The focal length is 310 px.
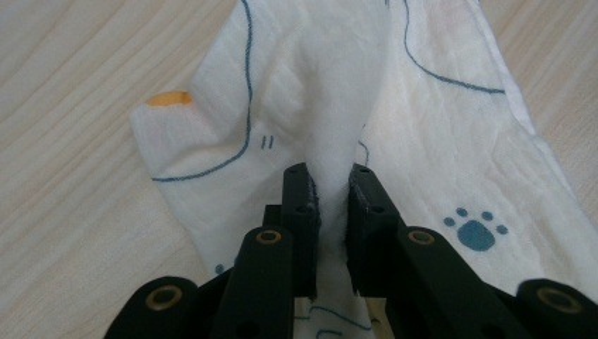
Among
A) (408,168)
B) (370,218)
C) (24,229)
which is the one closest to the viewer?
(370,218)

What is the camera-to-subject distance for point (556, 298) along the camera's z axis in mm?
56

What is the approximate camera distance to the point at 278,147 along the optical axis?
3.61 inches

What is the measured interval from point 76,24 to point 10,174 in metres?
0.069

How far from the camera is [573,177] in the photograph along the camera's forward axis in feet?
0.371

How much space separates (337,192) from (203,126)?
1.78 inches

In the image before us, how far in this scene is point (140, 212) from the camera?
118 mm

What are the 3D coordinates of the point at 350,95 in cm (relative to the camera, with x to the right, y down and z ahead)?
(1.5, -2.2, 9.2)

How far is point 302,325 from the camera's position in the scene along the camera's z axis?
3.17 inches

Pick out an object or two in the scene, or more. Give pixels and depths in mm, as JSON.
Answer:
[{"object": "cloth", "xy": [332, 127], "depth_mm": 87}]

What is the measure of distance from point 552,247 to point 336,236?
80mm

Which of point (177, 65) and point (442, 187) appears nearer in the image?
point (442, 187)

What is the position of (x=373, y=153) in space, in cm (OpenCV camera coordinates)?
(2.2, -0.5, 9.2)

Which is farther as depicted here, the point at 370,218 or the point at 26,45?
the point at 26,45

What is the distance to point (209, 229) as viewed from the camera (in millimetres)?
88

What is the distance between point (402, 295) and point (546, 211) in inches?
3.29

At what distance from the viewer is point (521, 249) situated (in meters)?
0.093

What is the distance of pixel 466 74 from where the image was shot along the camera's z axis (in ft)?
0.400
